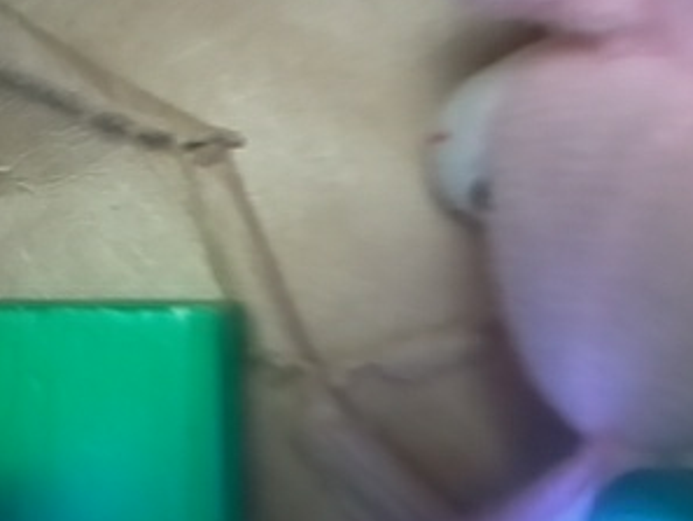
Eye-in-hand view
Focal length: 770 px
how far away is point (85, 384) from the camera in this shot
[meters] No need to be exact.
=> 0.07 meters.
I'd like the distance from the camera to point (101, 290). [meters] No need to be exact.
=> 0.09 meters.
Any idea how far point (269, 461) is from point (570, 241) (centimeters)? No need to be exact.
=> 4 centimeters.
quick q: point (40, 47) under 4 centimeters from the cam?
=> No.
